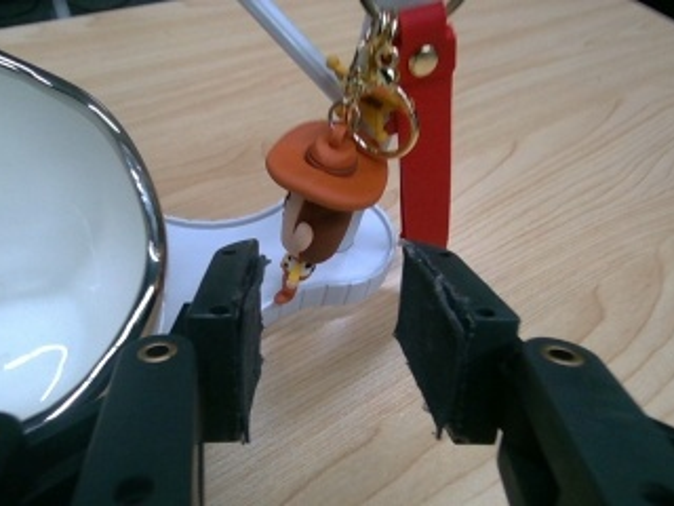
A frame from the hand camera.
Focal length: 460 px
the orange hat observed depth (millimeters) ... 128
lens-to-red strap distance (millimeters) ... 139
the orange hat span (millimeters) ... 35
